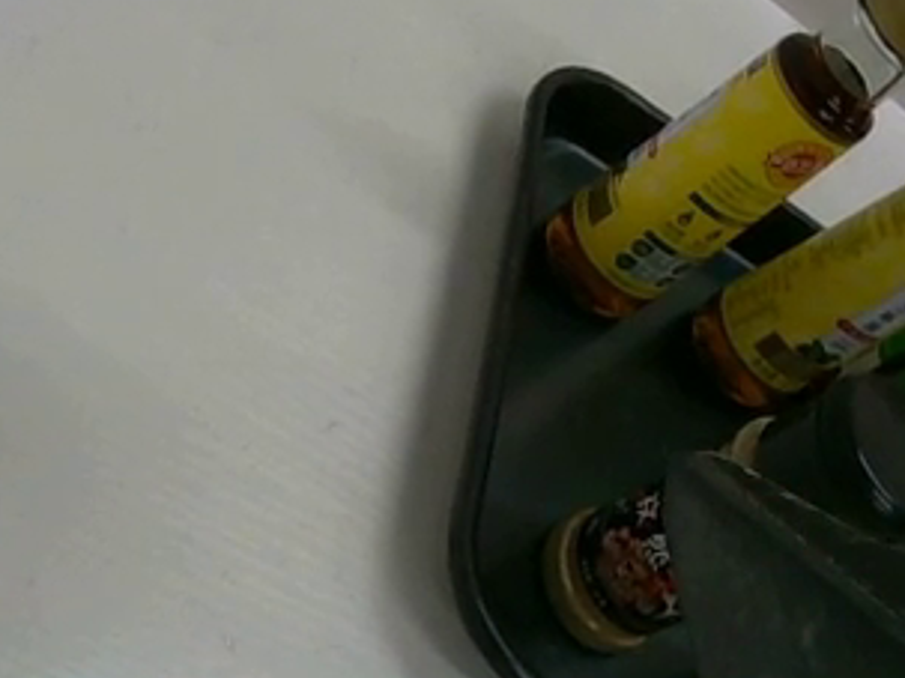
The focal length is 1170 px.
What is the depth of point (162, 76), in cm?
33.9
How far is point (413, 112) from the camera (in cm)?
39.3
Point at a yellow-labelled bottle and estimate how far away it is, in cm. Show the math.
Pixel: (727, 162)
Endpoints: (739, 75), (815, 175)
Apparent size = √((815 - 739)² + (175 - 75)²) = 126 px
Physical size ≈ 3.6 cm
Depth = focal length × physical size / apparent size = 1170 × 3.6 / 126 = 33.4 cm
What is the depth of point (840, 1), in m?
0.618
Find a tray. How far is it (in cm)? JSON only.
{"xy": [589, 407], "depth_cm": 37.3}
